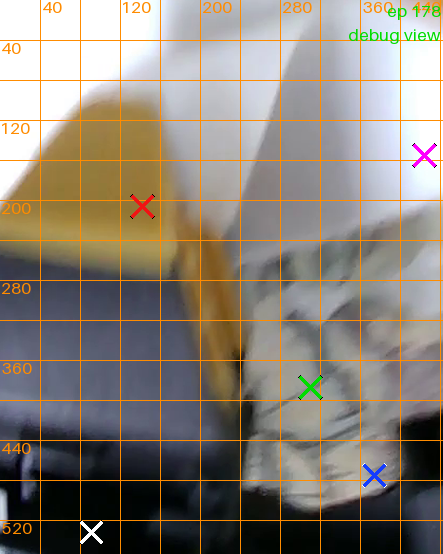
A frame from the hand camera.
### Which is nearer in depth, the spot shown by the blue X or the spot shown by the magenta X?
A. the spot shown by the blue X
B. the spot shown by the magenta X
B.

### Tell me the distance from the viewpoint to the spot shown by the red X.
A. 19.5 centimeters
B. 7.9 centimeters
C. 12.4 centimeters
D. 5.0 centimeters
C.

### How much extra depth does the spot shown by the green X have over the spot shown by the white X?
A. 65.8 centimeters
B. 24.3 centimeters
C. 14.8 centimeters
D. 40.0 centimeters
C.

